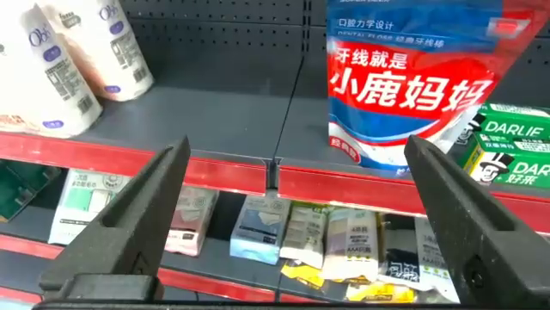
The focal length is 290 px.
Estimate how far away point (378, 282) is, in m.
0.563
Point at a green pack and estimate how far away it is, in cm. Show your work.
Pixel: (503, 160)
Edges: (504, 182), (507, 138)
Size in the image = √((507 − 504)² + (182 − 138)²) = 44 px
True size ≈ 4.4 cm
Distance = focal length × true size ÷ size in the image = 290 × 4.4 ÷ 44 = 29.0 cm
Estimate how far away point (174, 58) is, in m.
0.536
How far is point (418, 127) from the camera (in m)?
0.261
